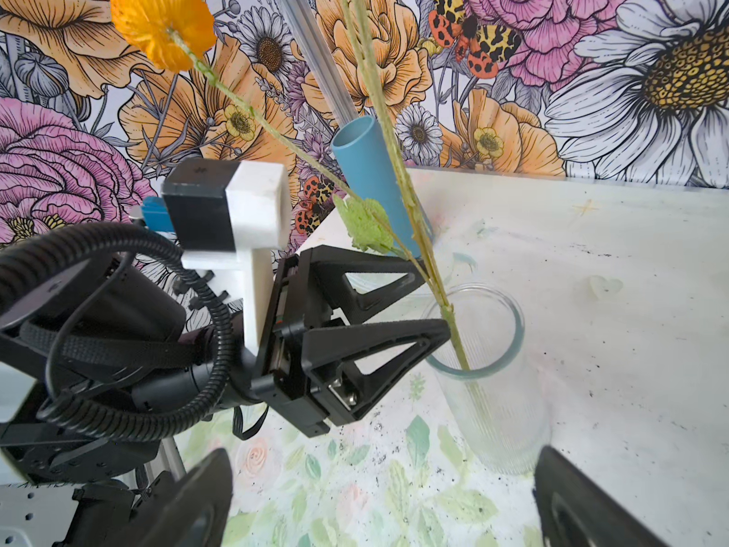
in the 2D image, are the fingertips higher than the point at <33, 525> Yes
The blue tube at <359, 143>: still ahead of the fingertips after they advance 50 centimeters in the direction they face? No
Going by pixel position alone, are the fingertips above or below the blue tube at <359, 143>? Below
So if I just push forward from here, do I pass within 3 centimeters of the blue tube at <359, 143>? No
